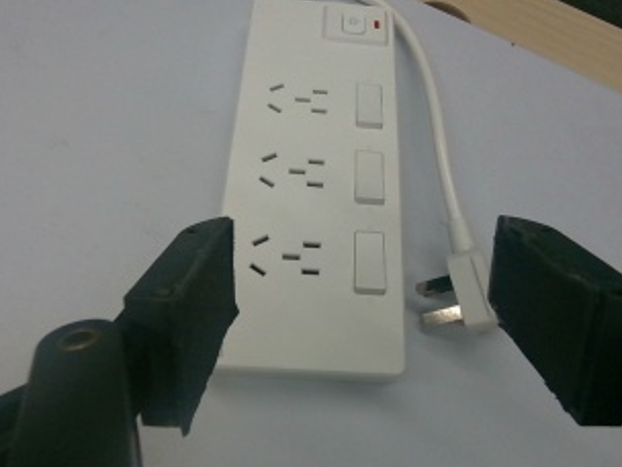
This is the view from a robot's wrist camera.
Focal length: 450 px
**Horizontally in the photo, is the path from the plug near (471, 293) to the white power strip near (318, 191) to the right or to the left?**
left

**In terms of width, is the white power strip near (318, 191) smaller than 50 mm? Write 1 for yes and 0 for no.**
0

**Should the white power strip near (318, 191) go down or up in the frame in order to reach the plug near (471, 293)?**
down

